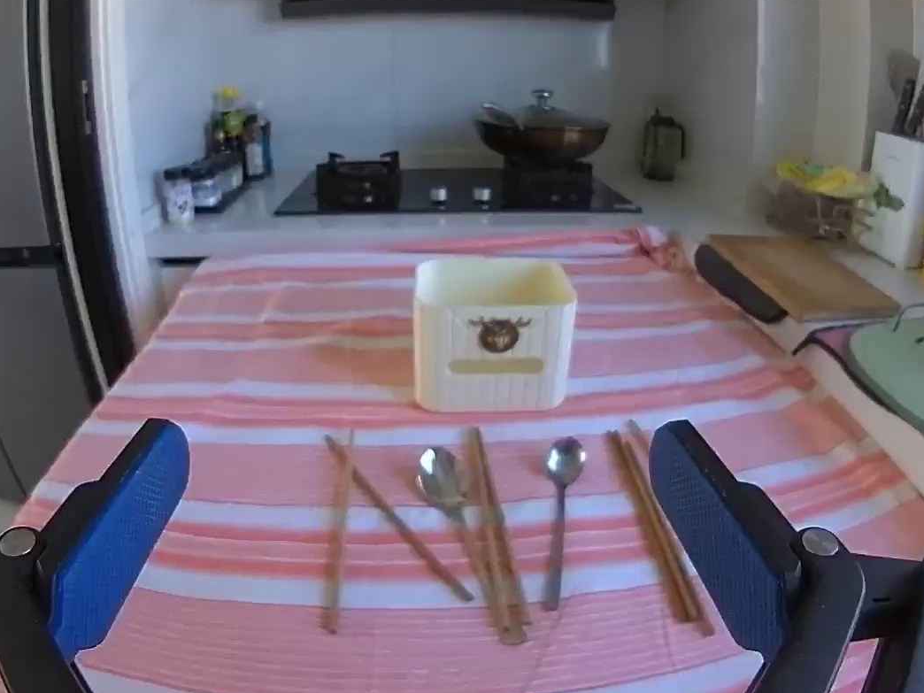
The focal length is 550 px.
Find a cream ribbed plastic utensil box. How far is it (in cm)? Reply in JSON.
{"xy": [493, 323], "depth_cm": 50.6}
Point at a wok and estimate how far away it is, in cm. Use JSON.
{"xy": [542, 135], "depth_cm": 107.5}
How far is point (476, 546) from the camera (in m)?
0.381
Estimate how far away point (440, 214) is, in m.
1.040
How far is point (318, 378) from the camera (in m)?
0.607
